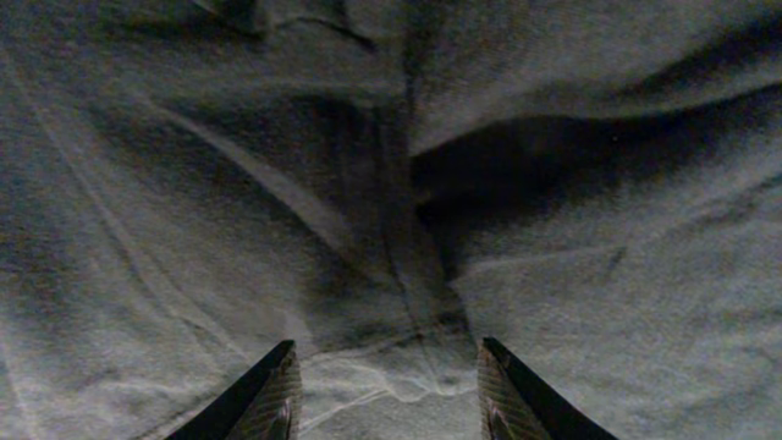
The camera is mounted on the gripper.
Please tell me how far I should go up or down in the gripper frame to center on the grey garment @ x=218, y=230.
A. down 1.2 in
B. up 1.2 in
B.

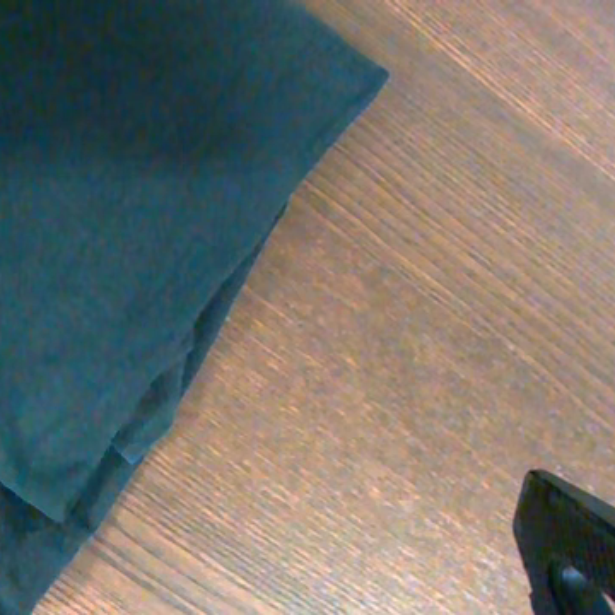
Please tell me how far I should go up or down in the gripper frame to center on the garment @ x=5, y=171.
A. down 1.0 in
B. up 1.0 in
B.

